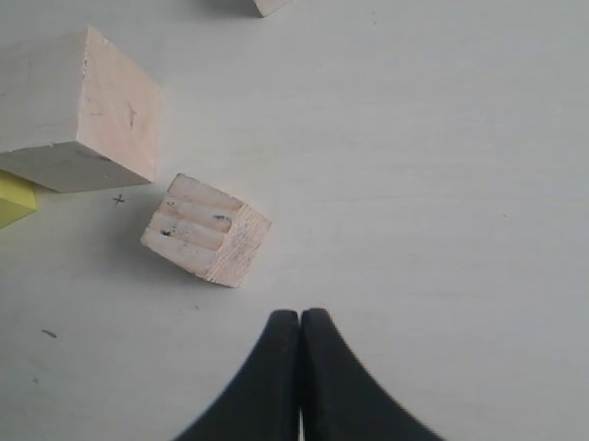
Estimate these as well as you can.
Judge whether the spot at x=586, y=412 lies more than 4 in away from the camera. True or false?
true
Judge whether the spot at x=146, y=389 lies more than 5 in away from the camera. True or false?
true
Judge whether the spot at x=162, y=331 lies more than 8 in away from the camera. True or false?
true
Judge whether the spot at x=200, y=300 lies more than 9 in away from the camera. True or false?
true
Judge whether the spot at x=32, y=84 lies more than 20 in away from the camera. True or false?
false
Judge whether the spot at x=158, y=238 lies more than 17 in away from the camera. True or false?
false
